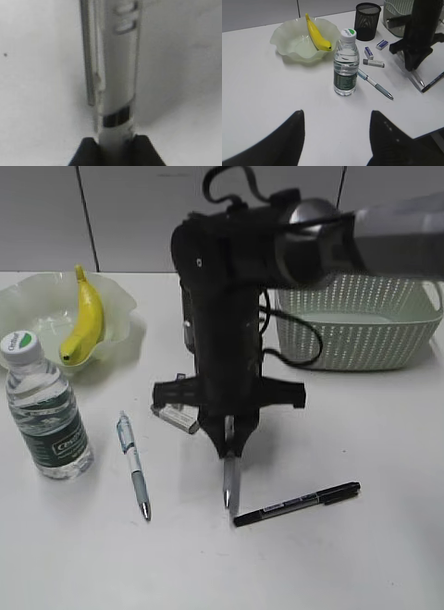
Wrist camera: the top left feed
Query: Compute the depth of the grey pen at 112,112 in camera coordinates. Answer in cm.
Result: 11 cm.
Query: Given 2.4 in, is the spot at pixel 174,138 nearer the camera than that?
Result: Nope.
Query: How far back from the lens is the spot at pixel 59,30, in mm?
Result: 117 mm.
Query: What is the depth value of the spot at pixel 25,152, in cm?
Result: 15 cm.
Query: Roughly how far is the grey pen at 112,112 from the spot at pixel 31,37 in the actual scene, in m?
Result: 0.04 m.
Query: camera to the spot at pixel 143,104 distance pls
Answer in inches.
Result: 5 in.
